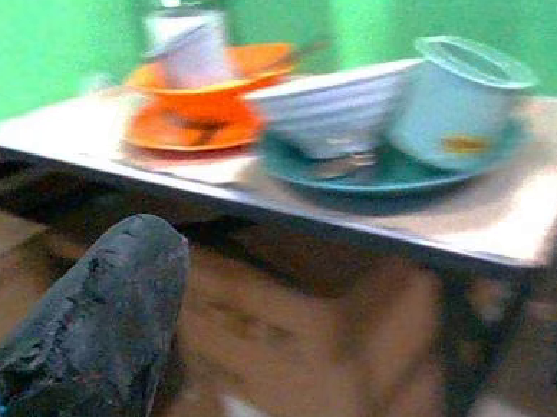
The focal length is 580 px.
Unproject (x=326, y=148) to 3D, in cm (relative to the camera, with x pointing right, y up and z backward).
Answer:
(3.8, 4.8, -46.5)

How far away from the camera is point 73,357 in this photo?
6.7 centimetres

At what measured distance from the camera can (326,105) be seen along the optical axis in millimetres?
434

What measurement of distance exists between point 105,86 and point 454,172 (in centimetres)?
57.4

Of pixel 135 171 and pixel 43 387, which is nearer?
pixel 43 387

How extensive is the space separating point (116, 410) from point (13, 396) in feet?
0.052

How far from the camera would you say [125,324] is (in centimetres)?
7.8

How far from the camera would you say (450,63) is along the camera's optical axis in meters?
0.409

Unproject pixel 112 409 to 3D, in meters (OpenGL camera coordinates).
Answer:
(-0.020, -0.024, -0.073)

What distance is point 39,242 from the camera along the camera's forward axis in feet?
2.821

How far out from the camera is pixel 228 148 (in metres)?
0.565

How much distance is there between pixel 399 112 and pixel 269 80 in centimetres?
18.4

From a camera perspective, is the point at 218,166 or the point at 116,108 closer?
the point at 218,166

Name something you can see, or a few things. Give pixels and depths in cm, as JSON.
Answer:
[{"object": "white bowl", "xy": [330, 106], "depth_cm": 43.4}, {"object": "teal plate", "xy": [373, 175], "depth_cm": 45.0}]

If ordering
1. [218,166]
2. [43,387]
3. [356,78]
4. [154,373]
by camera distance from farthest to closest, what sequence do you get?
1. [218,166]
2. [356,78]
3. [154,373]
4. [43,387]

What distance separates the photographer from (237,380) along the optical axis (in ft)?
2.786

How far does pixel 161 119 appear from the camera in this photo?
2.091ft

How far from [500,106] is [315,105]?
134mm
